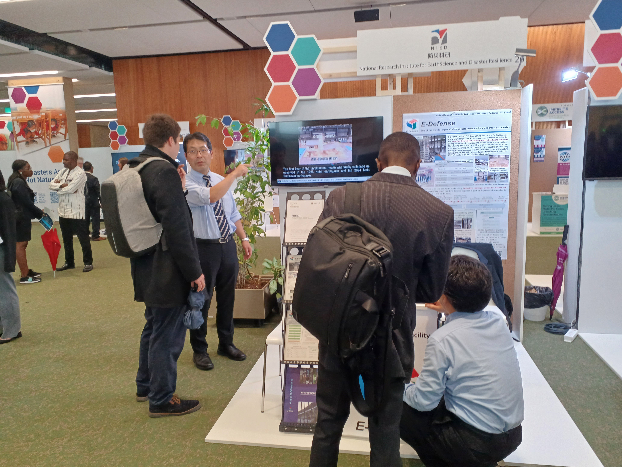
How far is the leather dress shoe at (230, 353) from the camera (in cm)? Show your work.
Opposite edges: (218, 346), (246, 357)
Real span parallel to the image plane ≈ 23.8 cm
Span in pixels = √((246 - 218)² + (357 - 346)²) = 30 px
Focal length ≈ 480 px
Distance from the camera = focal length · real span / span in pixels = 480 · 23.8 / 30 = 380.8 cm
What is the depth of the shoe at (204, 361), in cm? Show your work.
Opposite edges: (193, 361), (211, 361)
Real span parallel to the image plane ≈ 14.2 cm
Span in pixels = 211 - 193 = 18 px
Distance from the camera = focal length · real span / span in pixels = 480 · 14.2 / 18 = 378.7 cm
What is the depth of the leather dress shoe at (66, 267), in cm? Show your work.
Opposite edges: (55, 269), (74, 265)
Real span parallel to the image plane ≈ 28.3 cm
Span in pixels = √((74 - 55)² + (269 - 265)²) = 19 px
Distance from the camera = focal length · real span / span in pixels = 480 · 28.3 / 19 = 714.9 cm
